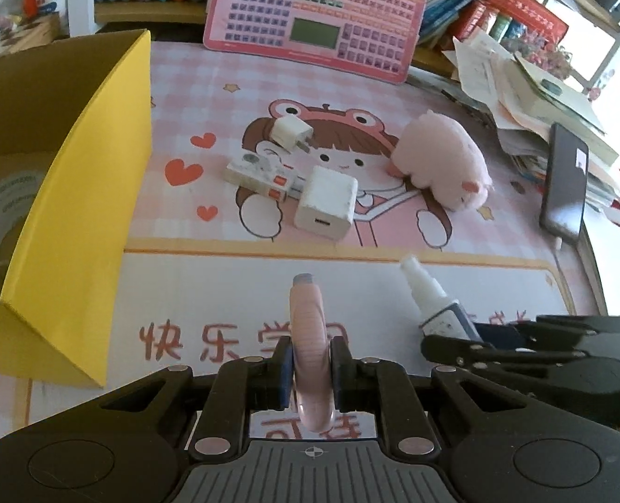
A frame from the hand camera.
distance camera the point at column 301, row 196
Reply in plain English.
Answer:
Close to 26.5 cm.
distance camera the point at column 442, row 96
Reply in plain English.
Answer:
Close to 52.0 cm.
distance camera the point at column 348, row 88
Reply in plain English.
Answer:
Close to 43.7 cm.
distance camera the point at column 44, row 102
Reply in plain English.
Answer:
Close to 20.8 cm.
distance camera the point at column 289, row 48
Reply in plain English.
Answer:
Close to 43.7 cm.
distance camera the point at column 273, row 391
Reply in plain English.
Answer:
Close to 9.2 cm.
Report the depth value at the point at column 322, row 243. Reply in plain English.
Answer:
I'd estimate 27.2 cm.
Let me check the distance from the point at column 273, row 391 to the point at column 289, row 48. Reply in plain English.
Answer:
It comes to 47.8 cm.
